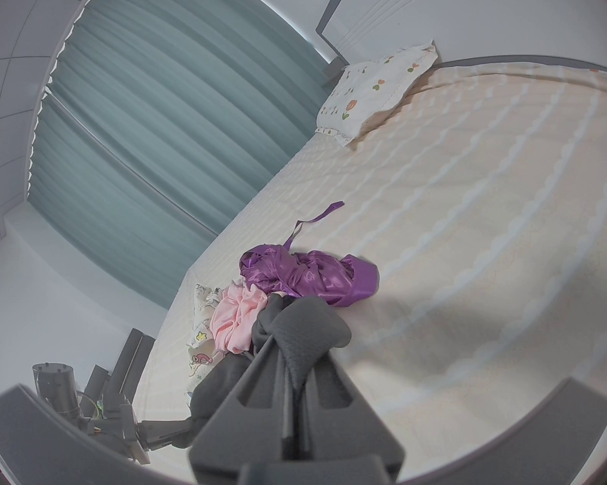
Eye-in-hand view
> What is the range offset of the surface at (198, 137) behind the surface at (254, 76) (cm)?
about 17.7cm
> What is the true 3D distance from the surface at (256, 51) to the surface at (254, 76) (cm)?
about 18.5cm
> Compute the depth of the surface at (360, 170) in camera coordinates. Use cm.
about 46.2cm
> How do the surface at (430, 181) and the surface at (256, 51) compare, which is closer to the camera?
the surface at (430, 181)
> Work out how far the surface at (373, 272) is from the camera's viewpoint. Use cm.
about 26.9cm
